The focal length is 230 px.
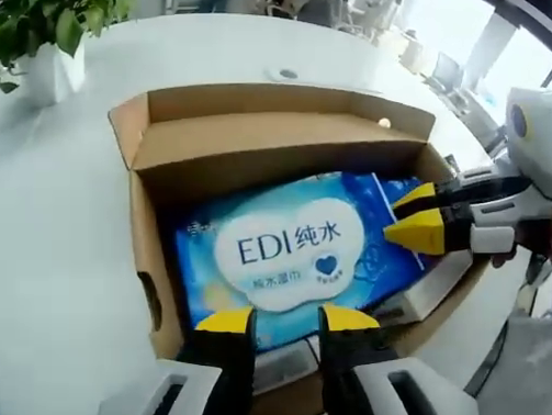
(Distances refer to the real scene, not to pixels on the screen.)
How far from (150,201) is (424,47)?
15.964ft

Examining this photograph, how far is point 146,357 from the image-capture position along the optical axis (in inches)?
5.28

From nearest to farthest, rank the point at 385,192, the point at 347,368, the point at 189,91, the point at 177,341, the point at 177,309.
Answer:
the point at 347,368, the point at 177,341, the point at 177,309, the point at 385,192, the point at 189,91

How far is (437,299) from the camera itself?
142 millimetres

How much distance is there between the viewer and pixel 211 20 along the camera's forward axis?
1.864 ft

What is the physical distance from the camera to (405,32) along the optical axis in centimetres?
290.9

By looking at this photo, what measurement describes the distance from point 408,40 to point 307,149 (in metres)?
4.824

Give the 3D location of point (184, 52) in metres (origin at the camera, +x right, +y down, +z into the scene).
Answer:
(-0.203, -0.334, 0.392)

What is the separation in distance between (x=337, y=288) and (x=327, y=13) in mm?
3048

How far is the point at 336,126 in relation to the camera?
0.226m

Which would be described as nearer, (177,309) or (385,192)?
(177,309)

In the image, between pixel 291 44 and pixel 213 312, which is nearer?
pixel 213 312

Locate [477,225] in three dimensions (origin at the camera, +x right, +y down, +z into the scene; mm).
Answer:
(124, 12, 102)

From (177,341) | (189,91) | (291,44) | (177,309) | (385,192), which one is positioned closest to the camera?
(177,341)

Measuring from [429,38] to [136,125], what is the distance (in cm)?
488.9

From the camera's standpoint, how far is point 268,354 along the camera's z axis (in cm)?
13.7

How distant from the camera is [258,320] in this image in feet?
0.480

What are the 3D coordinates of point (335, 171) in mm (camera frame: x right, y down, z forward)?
(49, -30, 188)

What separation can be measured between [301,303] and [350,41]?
40.24 inches

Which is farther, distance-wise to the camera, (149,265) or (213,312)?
(213,312)

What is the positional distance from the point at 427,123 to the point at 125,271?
35.7 centimetres

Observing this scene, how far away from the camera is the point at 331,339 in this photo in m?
0.076

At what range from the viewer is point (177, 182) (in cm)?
14.0
